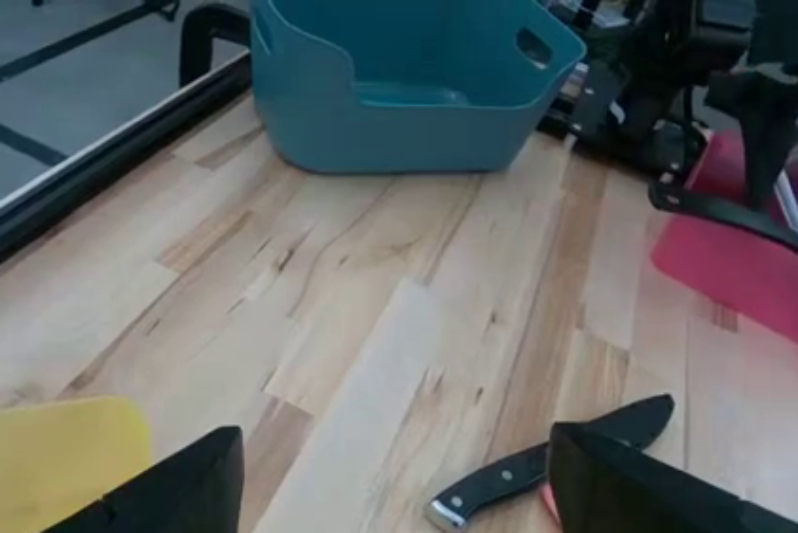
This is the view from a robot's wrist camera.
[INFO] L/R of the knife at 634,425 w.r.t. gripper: Right.
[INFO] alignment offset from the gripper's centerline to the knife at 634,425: 170 mm to the right and 125 mm down.
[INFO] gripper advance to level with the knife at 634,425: 254 mm.
